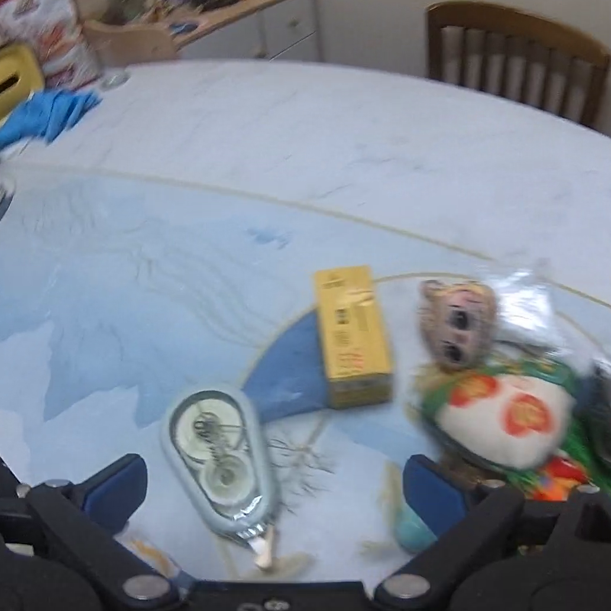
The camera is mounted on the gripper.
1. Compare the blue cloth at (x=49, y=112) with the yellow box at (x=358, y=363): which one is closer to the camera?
The closer one is the yellow box.
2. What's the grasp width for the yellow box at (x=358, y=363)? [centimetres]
It measures about 3.2 centimeters.
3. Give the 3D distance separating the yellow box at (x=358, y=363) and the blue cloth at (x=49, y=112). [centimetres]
57.1 centimeters
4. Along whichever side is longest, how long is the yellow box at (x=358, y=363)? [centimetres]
Roughly 7.6 centimeters at its longest.
